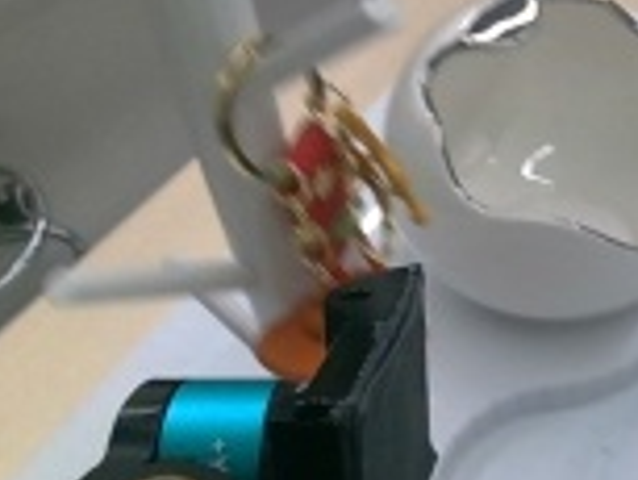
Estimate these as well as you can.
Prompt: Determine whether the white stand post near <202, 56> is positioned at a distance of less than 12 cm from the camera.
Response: No.

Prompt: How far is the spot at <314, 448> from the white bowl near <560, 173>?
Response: ~32.7 cm.

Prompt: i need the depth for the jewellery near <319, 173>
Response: ~20.6 cm.

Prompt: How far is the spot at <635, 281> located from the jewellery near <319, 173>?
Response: ~16.4 cm.

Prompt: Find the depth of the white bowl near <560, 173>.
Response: ~38.5 cm.

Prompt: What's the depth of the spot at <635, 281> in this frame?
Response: ~31.9 cm.

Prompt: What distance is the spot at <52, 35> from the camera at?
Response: ~186.1 cm.

